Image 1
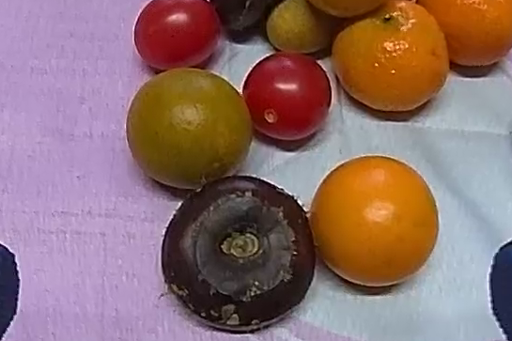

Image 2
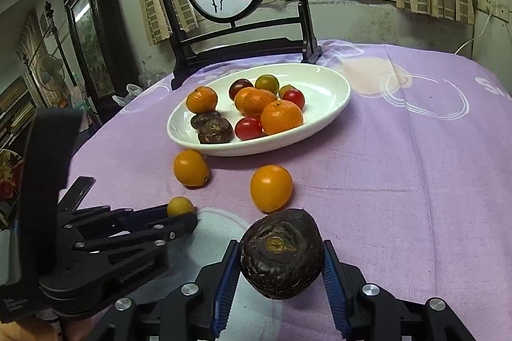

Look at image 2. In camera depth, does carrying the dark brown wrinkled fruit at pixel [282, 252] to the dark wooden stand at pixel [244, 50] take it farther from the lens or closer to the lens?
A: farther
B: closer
A
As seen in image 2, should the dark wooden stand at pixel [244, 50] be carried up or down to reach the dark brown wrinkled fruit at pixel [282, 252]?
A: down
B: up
A
